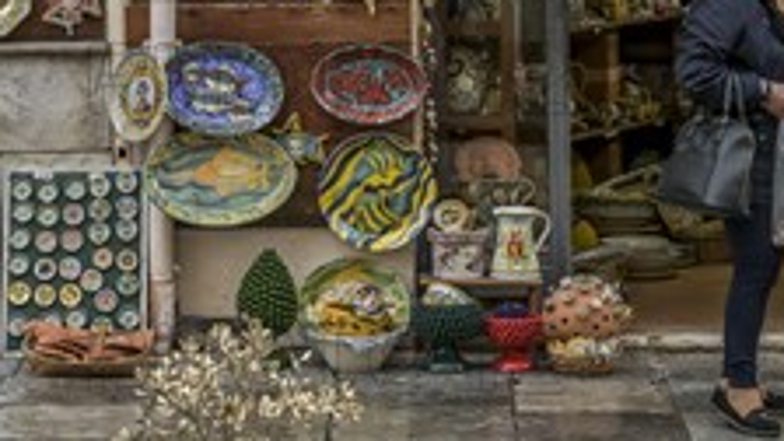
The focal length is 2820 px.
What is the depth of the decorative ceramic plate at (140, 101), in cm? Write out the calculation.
Edges: (135, 47), (135, 145)
True size ≈ 34.3 cm
Size in the image = 145 − 47 = 98 px
Distance = focal length × true size ÷ size in the image = 2820 × 34.3 ÷ 98 = 987.0 cm
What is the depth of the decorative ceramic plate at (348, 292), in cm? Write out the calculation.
Edges: (300, 297), (408, 297)
True size ≈ 37.6 cm
Size in the image = 408 − 300 = 108 px
Distance = focal length × true size ÷ size in the image = 2820 × 37.6 ÷ 108 = 981.8 cm
